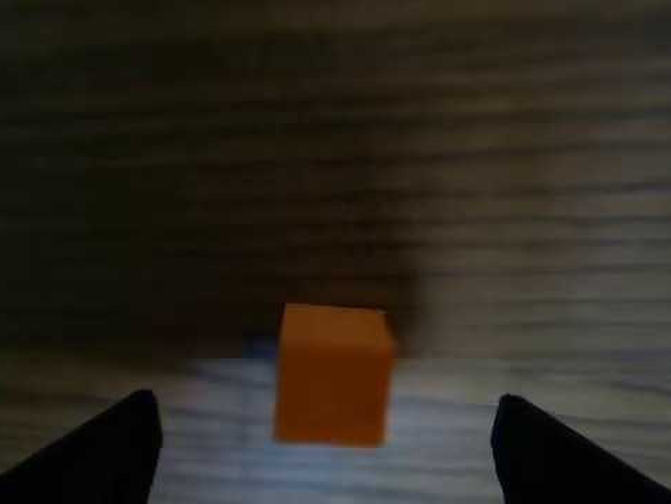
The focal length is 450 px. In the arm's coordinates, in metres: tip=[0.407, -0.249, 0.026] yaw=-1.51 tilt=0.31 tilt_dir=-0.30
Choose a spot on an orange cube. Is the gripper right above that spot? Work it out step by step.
Orange cube: at (336, 347)
Going straight down, the gripper lands at: (321, 405)
Gap right in the picture: about 0.003 m
Gap up in the picture: about 0.014 m
Picture right, in the arm's axes = (cos(yaw), sin(yaw)) = (cos(-1.51), sin(-1.51)) = (0.061, -0.998)
Picture up, in the arm's axes = (-sin(yaw), cos(yaw)) = (0.998, 0.061)
Move = gap right * picture right + gap up * picture up = 0.003 * (0.061, -0.998) + 0.014 * (0.998, 0.061) = (0.014, -0.002) m
Goal = tip + move = (0.407, -0.249) + (0.014, -0.002) = (0.421, -0.251) m
Length of the move = sqrt(0.014^2 + (-0.002)^2) = 0.014 m
Lined up (within 0.02 m)? 0.014 < 0.02, so yes
